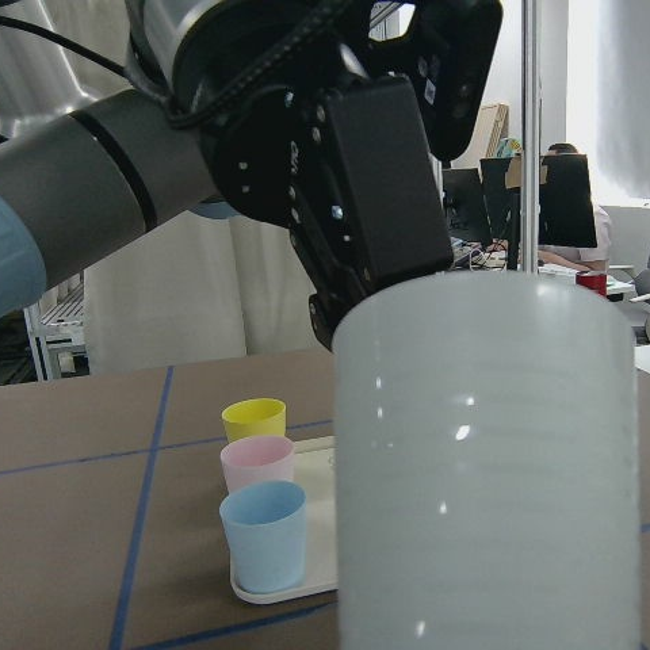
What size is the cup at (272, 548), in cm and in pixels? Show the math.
Real span ≈ 9.6 cm
Opposite edges: (257, 484), (282, 588)
Apparent span = sqrt((282 - 257)^2 + (588 - 484)^2) = 107 px
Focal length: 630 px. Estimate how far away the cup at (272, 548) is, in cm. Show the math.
Distance = focal length * real span / apparent span = 630 * 9.6 / 107 = 56.5 cm
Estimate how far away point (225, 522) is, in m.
0.542
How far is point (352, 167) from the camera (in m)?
0.194
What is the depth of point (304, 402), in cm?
101.8
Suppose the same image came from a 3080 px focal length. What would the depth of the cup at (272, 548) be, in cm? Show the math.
Distance = focal length * real span / apparent span = 3080 * 9.6 / 107 = 276.3 cm
